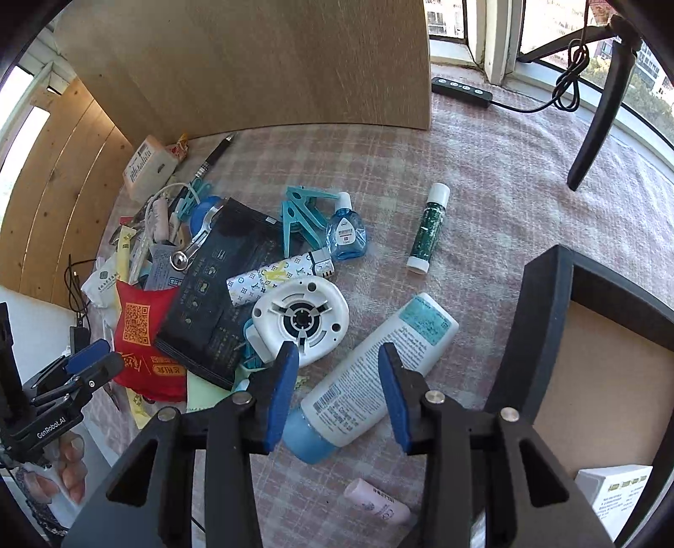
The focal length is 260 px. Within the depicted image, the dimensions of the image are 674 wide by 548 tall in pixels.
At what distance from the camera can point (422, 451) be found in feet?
0.207

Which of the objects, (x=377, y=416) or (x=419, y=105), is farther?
(x=419, y=105)

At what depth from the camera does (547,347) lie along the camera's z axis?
0.316ft

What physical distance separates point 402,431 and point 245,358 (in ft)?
0.487

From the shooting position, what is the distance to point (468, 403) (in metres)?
0.149

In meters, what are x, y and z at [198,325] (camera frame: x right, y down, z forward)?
(-0.108, 0.035, 0.178)

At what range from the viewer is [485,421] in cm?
6.5

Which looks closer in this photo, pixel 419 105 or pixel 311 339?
pixel 311 339

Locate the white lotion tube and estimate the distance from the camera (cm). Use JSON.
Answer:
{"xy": [356, 385], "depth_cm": 15.1}

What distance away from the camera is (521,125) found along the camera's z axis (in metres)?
0.174

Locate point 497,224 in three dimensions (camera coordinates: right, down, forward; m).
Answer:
(0.121, -0.043, 0.169)

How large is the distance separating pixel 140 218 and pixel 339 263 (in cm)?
28.3

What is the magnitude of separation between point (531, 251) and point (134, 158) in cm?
51.0

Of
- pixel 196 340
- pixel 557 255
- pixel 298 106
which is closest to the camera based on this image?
pixel 557 255

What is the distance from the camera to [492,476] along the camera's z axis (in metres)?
0.049

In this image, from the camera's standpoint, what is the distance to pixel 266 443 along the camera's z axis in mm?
62

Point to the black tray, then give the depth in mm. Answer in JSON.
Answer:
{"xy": [544, 329], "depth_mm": 99}

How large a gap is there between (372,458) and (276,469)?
0.085 metres

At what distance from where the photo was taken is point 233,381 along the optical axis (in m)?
0.181
